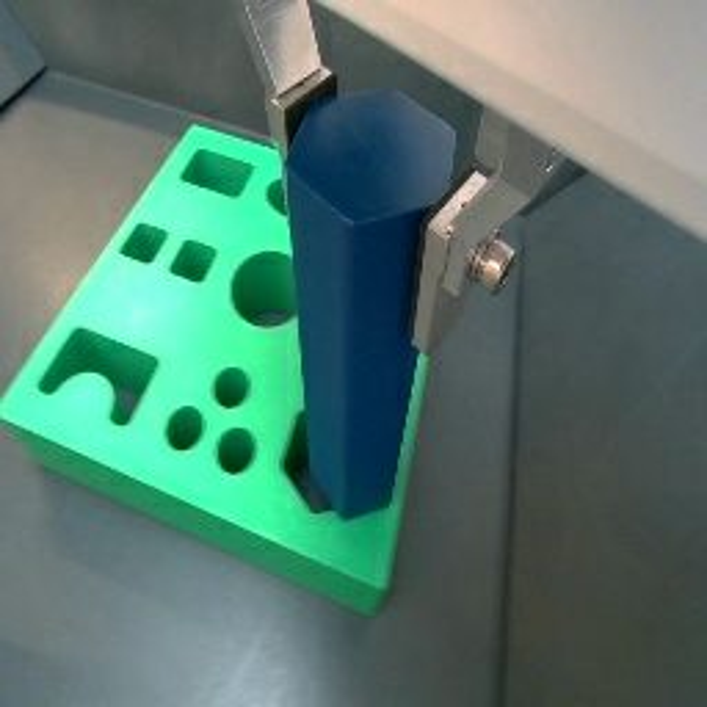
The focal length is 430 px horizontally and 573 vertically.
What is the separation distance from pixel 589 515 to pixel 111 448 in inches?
10.51

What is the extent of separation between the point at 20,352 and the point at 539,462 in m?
0.373

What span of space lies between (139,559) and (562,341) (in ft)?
0.993

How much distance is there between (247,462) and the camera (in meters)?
0.267

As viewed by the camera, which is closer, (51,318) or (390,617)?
(390,617)

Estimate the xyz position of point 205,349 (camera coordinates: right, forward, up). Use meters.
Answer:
(-0.087, 0.267, 0.002)

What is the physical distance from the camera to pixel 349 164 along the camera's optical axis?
12.3 centimetres

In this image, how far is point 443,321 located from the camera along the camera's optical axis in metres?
0.132

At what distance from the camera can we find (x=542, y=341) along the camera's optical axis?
326mm

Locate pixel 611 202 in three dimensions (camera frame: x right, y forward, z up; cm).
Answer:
(20.7, 33.2, 8.8)

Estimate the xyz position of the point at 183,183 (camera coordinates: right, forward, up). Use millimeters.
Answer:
(-126, 335, 99)

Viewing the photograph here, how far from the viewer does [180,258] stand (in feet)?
1.012

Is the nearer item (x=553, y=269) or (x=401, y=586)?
(x=401, y=586)

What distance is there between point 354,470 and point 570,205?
0.291 metres

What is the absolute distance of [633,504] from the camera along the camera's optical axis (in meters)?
0.225

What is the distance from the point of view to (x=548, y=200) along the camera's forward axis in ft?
1.306

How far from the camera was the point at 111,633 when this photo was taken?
23.8cm

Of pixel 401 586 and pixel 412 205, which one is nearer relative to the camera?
pixel 412 205

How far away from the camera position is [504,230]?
1.357 ft

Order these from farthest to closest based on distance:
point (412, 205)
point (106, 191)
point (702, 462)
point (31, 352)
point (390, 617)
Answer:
point (106, 191) > point (31, 352) > point (390, 617) > point (702, 462) > point (412, 205)

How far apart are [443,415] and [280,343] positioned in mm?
127

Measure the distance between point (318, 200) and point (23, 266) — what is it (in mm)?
353

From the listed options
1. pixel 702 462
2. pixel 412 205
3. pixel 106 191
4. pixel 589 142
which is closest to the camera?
pixel 589 142
